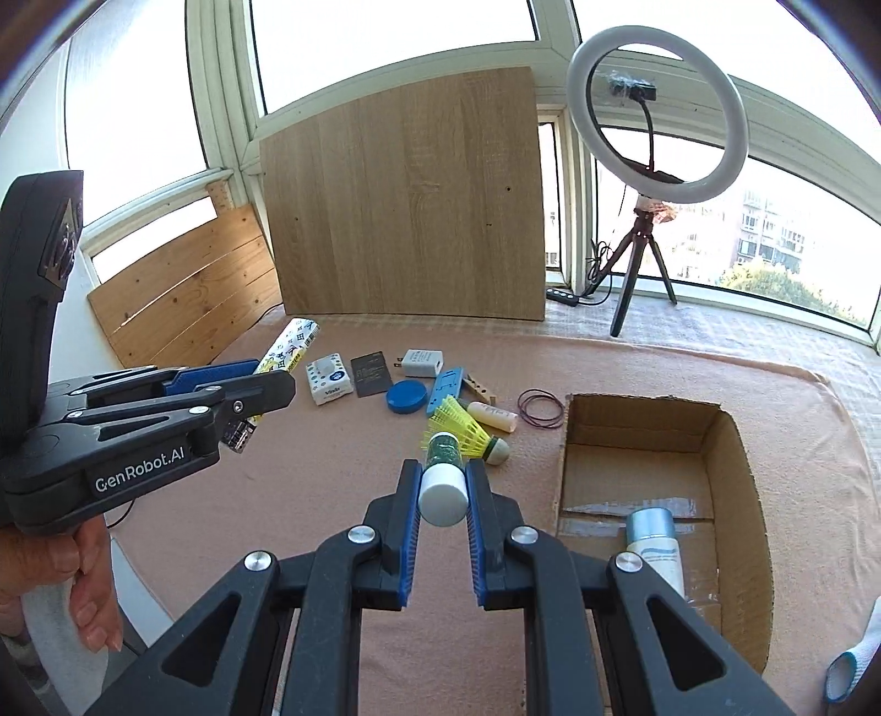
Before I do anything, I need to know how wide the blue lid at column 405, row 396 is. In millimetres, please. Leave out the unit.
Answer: 50
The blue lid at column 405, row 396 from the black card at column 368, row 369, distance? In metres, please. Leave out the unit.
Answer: 0.103
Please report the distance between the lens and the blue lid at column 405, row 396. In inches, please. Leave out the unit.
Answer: 15.9
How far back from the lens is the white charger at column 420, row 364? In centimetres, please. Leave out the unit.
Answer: 43.5
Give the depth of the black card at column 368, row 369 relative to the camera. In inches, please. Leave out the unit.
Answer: 18.9
